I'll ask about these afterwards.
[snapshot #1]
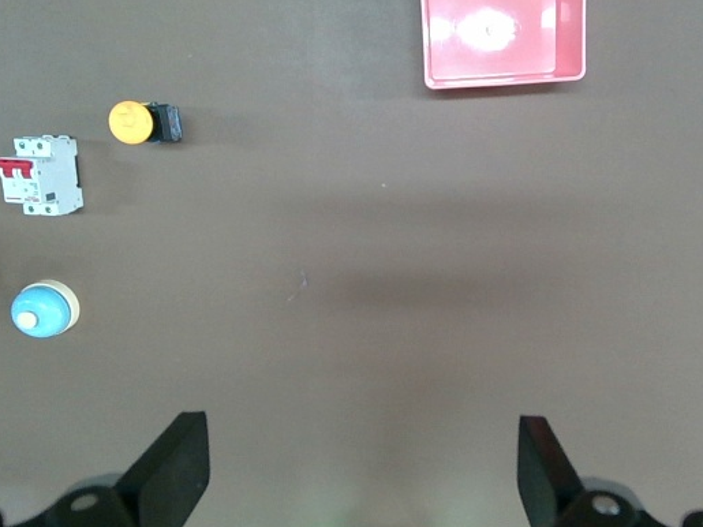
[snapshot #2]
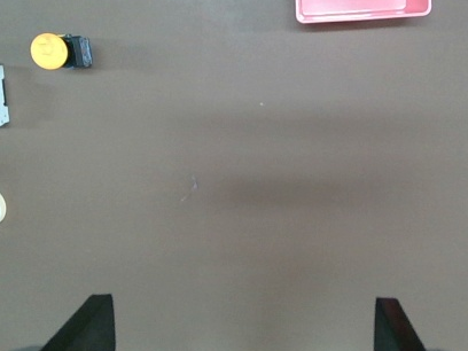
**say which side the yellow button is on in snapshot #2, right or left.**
left

